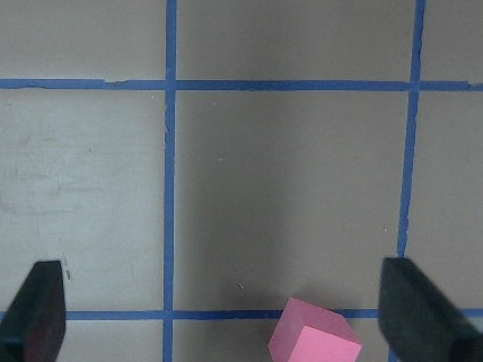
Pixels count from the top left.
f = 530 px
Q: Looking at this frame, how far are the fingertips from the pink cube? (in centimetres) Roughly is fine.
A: 38
